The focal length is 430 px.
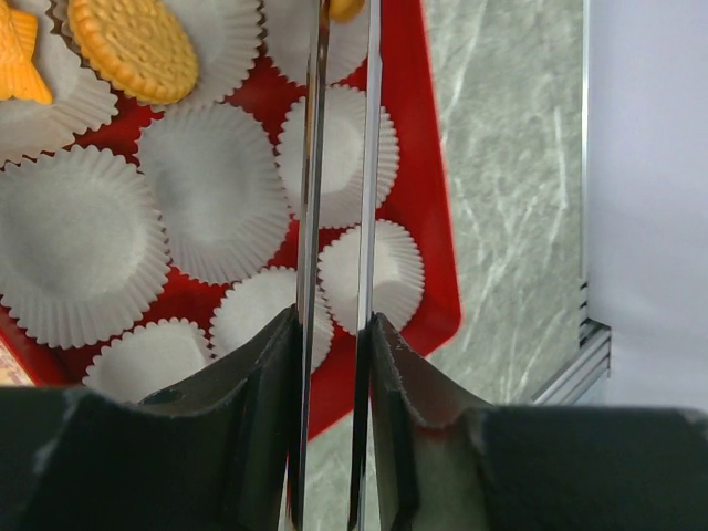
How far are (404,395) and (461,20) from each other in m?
0.288

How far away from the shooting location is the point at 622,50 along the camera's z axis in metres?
0.398

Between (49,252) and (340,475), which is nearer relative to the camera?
(49,252)

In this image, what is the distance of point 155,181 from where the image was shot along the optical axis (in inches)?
7.31

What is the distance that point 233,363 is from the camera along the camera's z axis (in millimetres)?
95

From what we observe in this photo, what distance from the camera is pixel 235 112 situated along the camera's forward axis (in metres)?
0.197

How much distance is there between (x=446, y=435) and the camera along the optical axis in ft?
0.128

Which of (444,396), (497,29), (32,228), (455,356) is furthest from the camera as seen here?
(455,356)

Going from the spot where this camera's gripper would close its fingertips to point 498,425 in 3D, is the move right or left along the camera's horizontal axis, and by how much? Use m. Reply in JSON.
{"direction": "right", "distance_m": 0.017}

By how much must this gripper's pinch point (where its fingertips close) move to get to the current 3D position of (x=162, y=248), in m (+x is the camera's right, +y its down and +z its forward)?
(-0.078, -0.026, 0.041)

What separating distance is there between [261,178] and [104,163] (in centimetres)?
6.7

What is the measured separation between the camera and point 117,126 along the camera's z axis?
0.175 meters

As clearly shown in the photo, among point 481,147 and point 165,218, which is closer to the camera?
point 165,218

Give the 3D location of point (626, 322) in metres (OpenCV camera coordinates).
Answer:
(0.345, 0.068, 0.540)

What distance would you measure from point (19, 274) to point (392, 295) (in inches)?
7.40

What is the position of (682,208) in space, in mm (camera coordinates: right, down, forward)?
(329, -59, 427)

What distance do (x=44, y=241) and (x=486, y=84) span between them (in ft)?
0.957

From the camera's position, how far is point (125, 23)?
0.162m

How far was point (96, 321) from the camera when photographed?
0.184 m

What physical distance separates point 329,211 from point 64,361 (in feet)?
0.464

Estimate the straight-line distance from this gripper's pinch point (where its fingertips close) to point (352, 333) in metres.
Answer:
0.121

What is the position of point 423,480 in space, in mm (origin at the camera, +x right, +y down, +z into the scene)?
(8, 25, 50)

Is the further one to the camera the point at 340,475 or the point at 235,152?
the point at 340,475

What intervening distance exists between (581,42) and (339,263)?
0.994ft

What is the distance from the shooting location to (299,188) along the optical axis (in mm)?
221

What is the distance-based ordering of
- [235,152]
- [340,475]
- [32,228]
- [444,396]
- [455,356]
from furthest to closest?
1. [455,356]
2. [340,475]
3. [235,152]
4. [32,228]
5. [444,396]

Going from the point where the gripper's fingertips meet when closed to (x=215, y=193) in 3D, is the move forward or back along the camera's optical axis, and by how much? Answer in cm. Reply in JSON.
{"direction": "forward", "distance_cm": 5.2}
